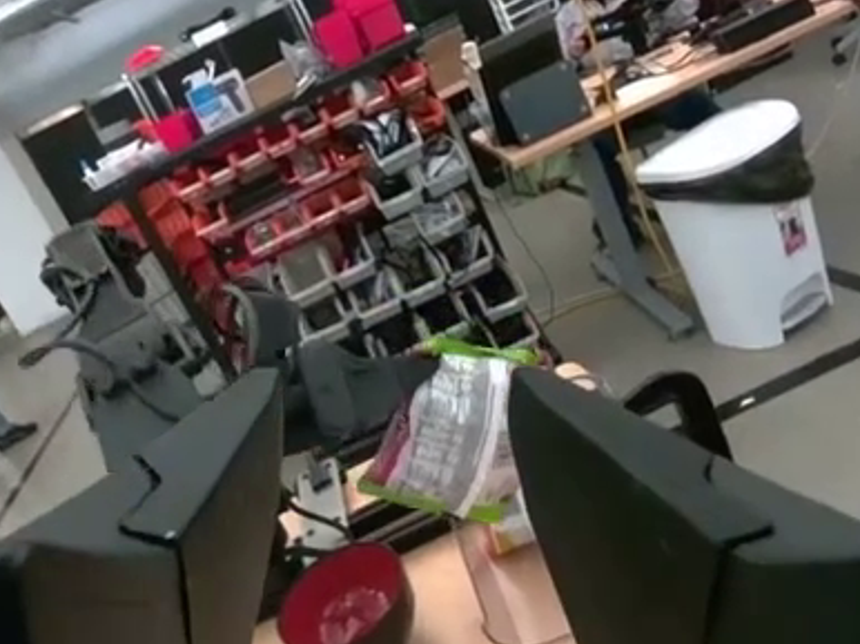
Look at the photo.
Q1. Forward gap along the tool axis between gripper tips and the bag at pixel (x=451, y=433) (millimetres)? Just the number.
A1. 313

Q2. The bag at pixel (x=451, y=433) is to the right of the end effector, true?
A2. Yes.

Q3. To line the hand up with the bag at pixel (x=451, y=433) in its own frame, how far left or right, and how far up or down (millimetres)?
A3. right by 72, then down by 212

